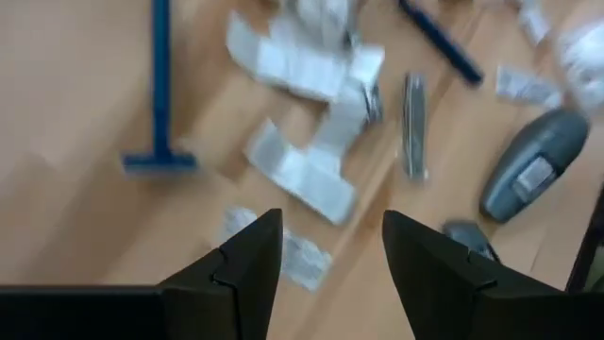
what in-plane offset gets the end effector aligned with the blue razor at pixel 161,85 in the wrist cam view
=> Move the gripper 9.6 centimetres to the left and 4.2 centimetres up.
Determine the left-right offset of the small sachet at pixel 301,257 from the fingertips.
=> It comes to 1.2 centimetres to the left.
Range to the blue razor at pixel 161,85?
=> 18.3 centimetres or so.
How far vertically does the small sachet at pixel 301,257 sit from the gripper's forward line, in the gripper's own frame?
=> 7.0 centimetres down relative to the gripper axis.
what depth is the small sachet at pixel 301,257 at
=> Somewhere near 20.9 centimetres.
